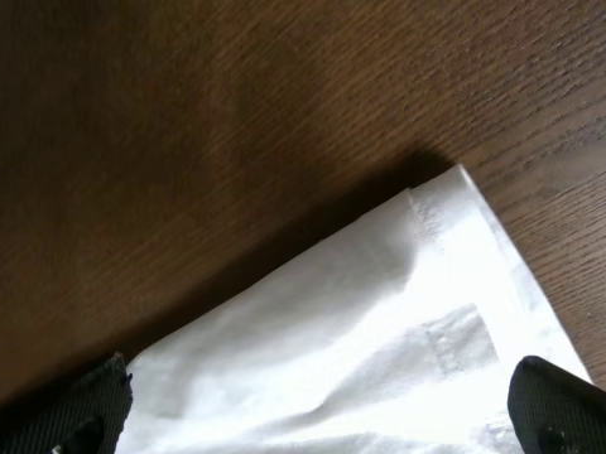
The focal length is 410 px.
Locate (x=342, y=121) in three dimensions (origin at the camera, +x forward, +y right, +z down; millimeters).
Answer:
(142, 14, -37)

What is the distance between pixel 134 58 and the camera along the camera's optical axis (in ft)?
0.504

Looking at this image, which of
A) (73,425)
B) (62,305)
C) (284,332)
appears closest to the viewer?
(73,425)

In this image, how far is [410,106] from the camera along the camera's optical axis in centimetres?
13.4

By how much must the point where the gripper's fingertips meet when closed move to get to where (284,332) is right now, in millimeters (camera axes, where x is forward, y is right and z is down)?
(58, -10, 5)

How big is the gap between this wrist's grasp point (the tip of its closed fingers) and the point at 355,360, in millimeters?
64

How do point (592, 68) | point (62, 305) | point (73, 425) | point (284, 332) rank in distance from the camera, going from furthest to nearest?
1. point (62, 305)
2. point (284, 332)
3. point (592, 68)
4. point (73, 425)

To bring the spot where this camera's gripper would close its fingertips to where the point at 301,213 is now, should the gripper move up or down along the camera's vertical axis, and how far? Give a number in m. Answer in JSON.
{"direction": "up", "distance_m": 0.040}

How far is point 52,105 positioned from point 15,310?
0.114m

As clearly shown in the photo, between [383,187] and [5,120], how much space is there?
161 mm

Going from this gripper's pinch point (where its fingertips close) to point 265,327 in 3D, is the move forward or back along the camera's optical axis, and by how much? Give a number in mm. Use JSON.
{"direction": "forward", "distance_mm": 61}

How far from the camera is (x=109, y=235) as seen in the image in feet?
0.605

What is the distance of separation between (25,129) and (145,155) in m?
0.057

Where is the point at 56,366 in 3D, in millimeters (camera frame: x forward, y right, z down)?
(224, -132, 75)

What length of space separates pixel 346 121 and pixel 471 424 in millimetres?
126

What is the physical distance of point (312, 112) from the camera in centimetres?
14.3

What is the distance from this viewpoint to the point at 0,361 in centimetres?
23.4

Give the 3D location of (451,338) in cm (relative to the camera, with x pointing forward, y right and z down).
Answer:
(14.5, 5.4, 4.0)

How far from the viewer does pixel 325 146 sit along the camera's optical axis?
0.480ft

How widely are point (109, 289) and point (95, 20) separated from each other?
0.376 ft

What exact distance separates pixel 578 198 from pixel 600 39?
4.8cm

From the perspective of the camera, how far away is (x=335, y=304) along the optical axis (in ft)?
0.476

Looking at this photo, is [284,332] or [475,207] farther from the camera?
[284,332]

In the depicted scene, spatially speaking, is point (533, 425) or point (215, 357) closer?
point (533, 425)

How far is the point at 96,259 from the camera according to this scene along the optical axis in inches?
7.52

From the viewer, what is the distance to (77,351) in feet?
0.707

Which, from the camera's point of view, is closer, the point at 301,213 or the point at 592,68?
the point at 592,68
